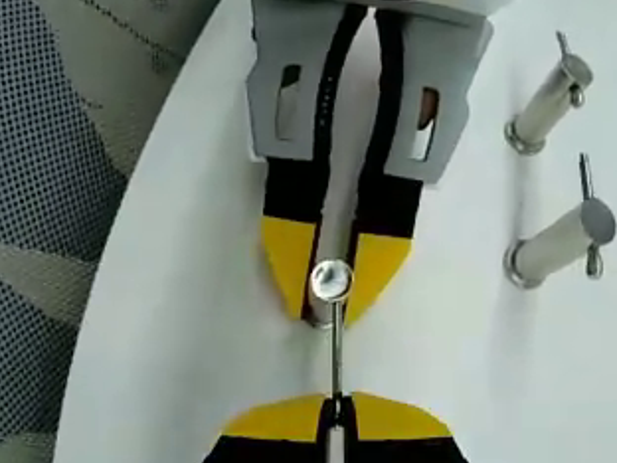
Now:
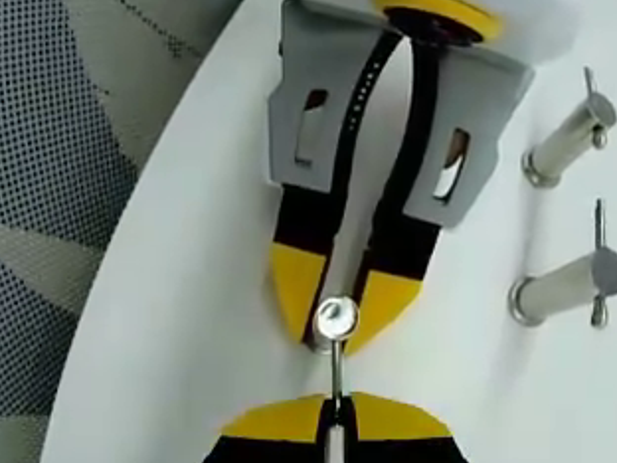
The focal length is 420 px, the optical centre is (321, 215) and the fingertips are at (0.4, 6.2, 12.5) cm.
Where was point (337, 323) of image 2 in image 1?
[332, 286]
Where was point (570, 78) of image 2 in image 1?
[544, 47]
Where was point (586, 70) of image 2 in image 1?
[558, 34]
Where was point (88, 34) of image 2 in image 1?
[72, 49]
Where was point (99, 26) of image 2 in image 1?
[83, 40]
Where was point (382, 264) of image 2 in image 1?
[371, 227]
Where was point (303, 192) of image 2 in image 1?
[287, 163]
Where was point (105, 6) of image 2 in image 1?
[87, 21]
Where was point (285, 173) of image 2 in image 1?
[268, 147]
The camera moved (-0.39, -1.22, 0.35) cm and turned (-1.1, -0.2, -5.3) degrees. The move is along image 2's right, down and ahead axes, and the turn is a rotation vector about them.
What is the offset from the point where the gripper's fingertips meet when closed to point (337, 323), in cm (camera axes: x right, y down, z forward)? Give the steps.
In image 1: (332, 286)
Lens distortion: small
With the camera's turn undone = (332, 286) rotated by (1.1, 0.2, 5.3) degrees = (327, 279)
Disparity in y = 279 − 323 = -44 px
Pixels from centre = 279 − 215 = 64 px
Depth = (focal length × move down − pixels from centre × move ahead) / disparity = (420 × (-1.22) − 64 × 0.35) / (-44) = (-512.4 − 22.4) / (-44) = -534.8 / (-44) = 12.2 cm
Right of the camera = (x − centre x) × depth / focal length = (337 − 321) × 12.2 / 420 = 0.5 cm
Down from the camera = (y − centre y) × depth / focal length = (323 − 215) × 12.2 / 420 = 3.1 cm
Offset = (right, down, depth) − fingertips = (0.5, 3.1, 12.2) − (0.4, 6.2, 12.5) = (0.1, -3.1, -0.3) cm
Between the fingers? no
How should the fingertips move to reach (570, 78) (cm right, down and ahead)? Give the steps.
In image 1: (544, 47)
Lens distortion: large, but it mostly cancels out here
With the camera's turn undone = (544, 47) rotated by (1.1, 0.2, 5.3) degrees = (563, 59)
Disparity in y = 59 − 78 = -19 px
Pixels from centre = 59 − 215 = -156 px
Depth = (focal length × move down − pixels from centre × move ahead) / disparity = (420 × (-1.22) − (-156) × 0.35) / (-19) = (-512.4 − (-54.6)) / (-19) = -457.8 / (-19) = 24.1 cm
Right of the camera ≈ 17.1 cm
Down from the camera ≈ -9.4 cm
Offset = (right, down, depth) − fingertips = (17.1, -9.4, 24.1) − (0.4, 6.2, 12.5) = (16.7, -15.6, 11.6) cm
Between the fingers? no
